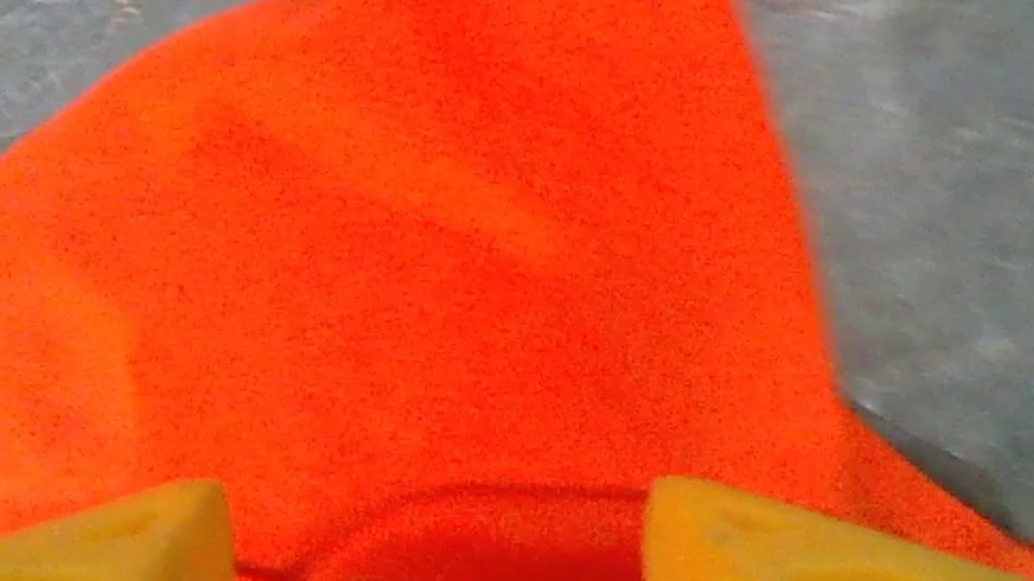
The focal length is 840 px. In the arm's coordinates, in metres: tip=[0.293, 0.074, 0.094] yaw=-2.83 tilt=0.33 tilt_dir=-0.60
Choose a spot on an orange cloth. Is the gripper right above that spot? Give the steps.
Orange cloth: at (419, 250)
Spot straight below the gripper: (504, 339)
Error right in the image: about -0.017 m
Error up in the image: about 0.013 m
Image right, in the arm's axes = (cos(yaw), sin(yaw)) = (cos(-2.83), sin(-2.83)) = (-0.952, -0.307)
Image up, in the arm's axes = (-sin(yaw), cos(yaw)) = (0.307, -0.952)
Move = error right * image right + error up * image up = -0.017 * (-0.952, -0.307) + 0.013 * (0.307, -0.952) = (0.020, -0.007) m
Target = tip + move = (0.293, 0.074) + (0.020, -0.007) = (0.313, 0.067) m
Length of the move = sqrt(0.020^2 + (-0.007)^2) = 0.021 m
Lined up (within 0.02 m)? 0.021 >= 0.02, so no
